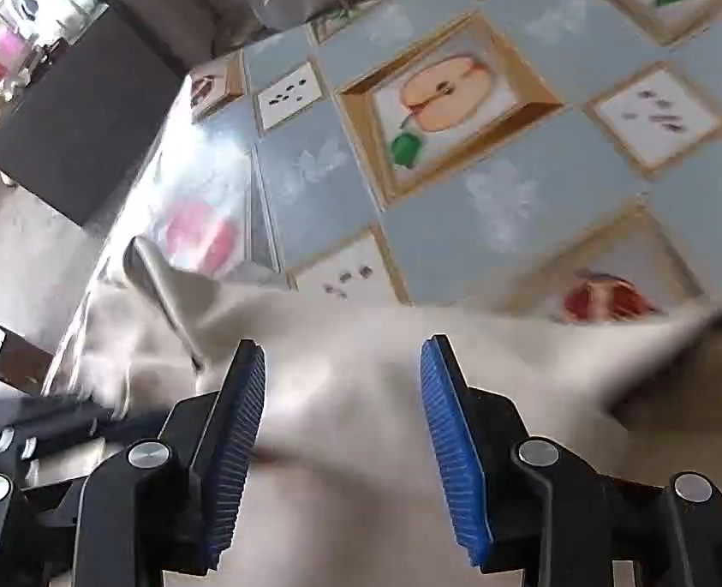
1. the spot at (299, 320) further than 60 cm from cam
no
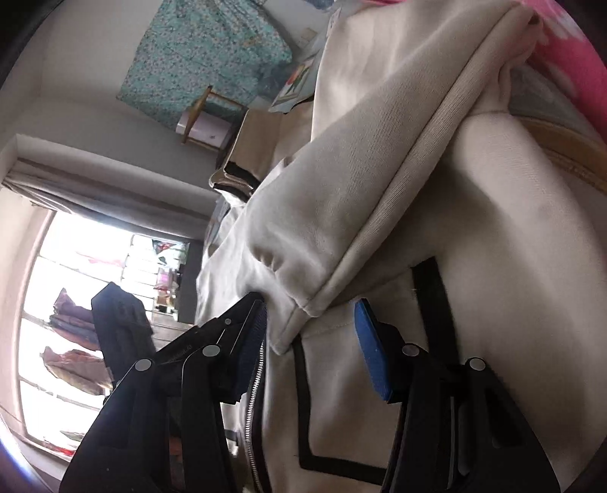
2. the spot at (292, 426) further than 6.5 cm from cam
yes
